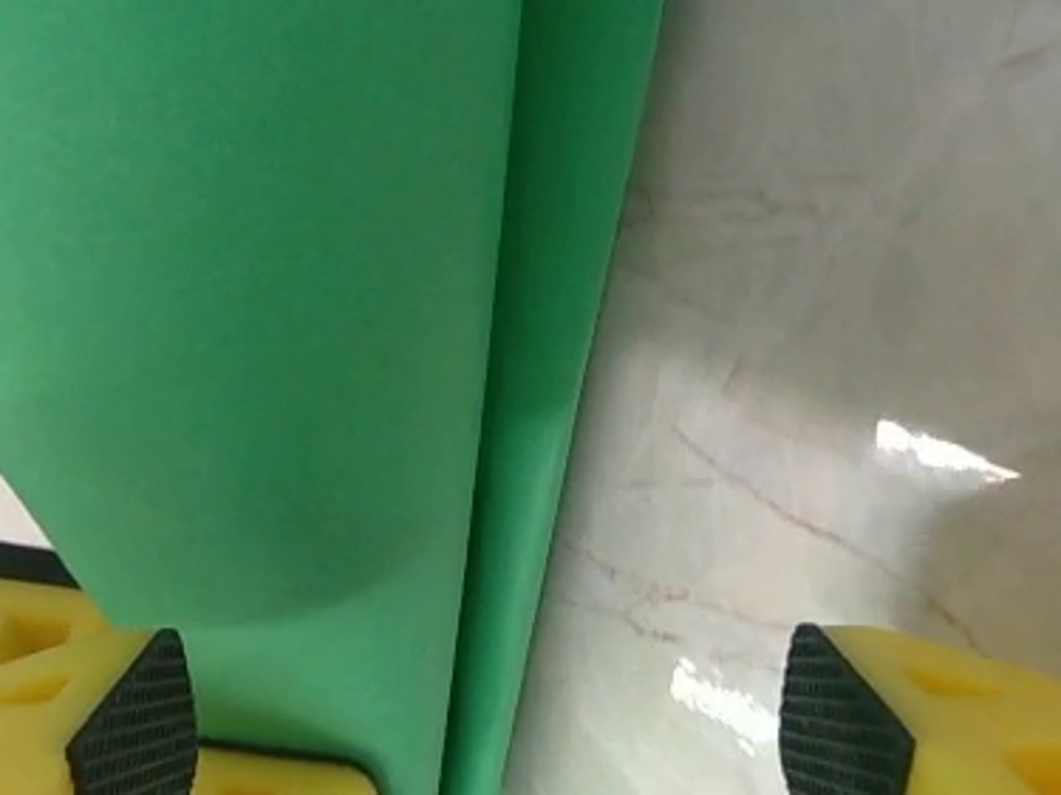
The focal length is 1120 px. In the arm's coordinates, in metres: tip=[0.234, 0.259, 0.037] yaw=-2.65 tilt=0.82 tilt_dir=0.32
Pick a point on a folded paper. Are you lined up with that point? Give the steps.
Folded paper: pixel (340, 97)
Going straight down, the gripper lands at: (699, 543)
Offset right in the image ≈ -0.010 m
Offset up in the image ≈ 0.049 m
Image right, in the arm's axes = (cos(yaw), sin(yaw)) = (cos(-2.65), sin(-2.65)) = (-0.882, -0.472)
Image up, in the arm's axes = (-sin(yaw), cos(yaw)) = (0.472, -0.882)
Move = offset right × image right + offset up × image up = -0.010 × (-0.882, -0.472) + 0.049 × (0.472, -0.882) = (0.032, -0.038) m
New position = tip + move = (0.234, 0.259) + (0.032, -0.038) = (0.266, 0.221) m
Length of the move = √(0.032² + (-0.038)²) = 0.050 m
Lined up (within 0.02 m)? 0.050 ≥ 0.02, so no
